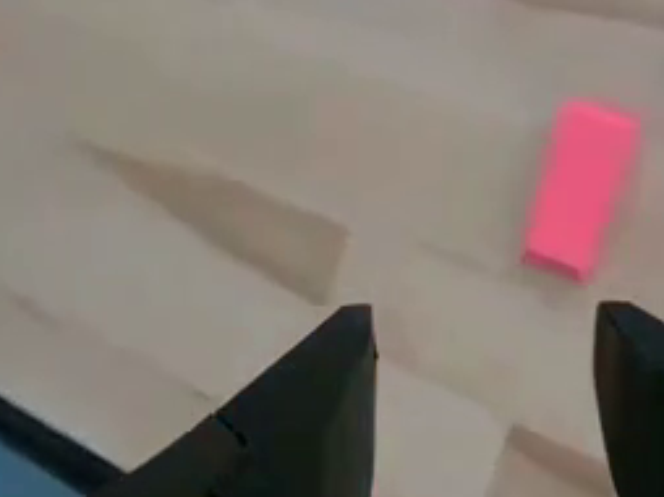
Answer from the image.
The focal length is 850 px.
From the lens, the small flat pink-red eraser block @ (579, 189) is about 24 centimetres away.
Measured end to end, the small flat pink-red eraser block @ (579, 189) is approximately 5 centimetres.
For the small flat pink-red eraser block @ (579, 189), the width is 2 centimetres.
